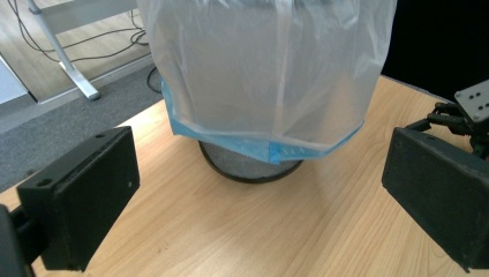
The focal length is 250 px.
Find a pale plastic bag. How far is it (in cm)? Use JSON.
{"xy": [270, 64], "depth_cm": 18.7}
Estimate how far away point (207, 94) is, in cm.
22.8
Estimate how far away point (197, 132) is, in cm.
27.2
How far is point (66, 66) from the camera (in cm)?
154.9
